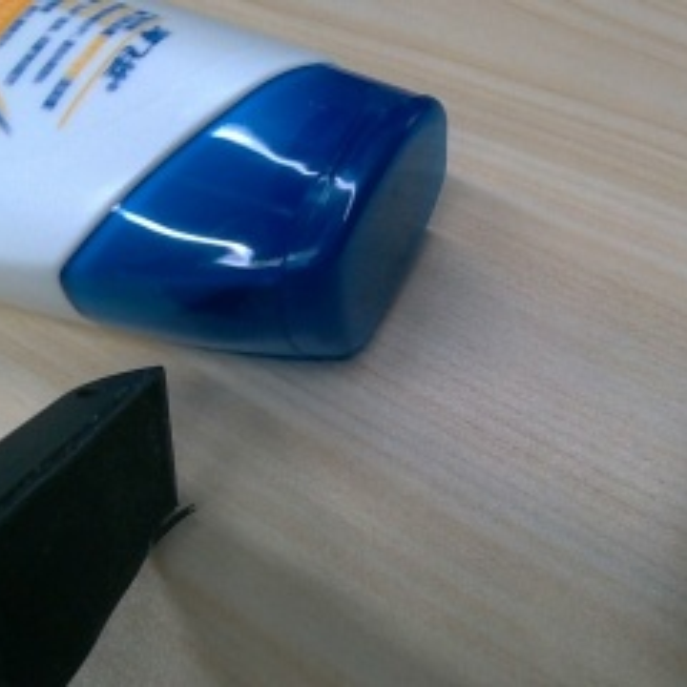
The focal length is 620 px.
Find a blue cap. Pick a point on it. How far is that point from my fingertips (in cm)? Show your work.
Where the fingertips would meet: at (460, 379), depth ≈ 11.2 cm
Blue cap: at (250, 253), depth ≈ 8.2 cm
Ahead = object depth - fingertip depth = 8.2 - 11.2 = -3.0 cm
Right of the fingertips ≈ -3.0 cm
Down from the fingertips ≈ -1.8 cm
Straight-line distance = sqrt(ahead^2 + right^2 + down^2) = sqrt((-3.0)^2 + (-3.0)^2 + (-1.8)^2) = 4.6 cm
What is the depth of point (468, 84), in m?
0.14
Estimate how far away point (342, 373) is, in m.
0.11
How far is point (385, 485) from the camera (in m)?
0.10
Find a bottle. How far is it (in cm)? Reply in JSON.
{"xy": [124, 164], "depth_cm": 8.4}
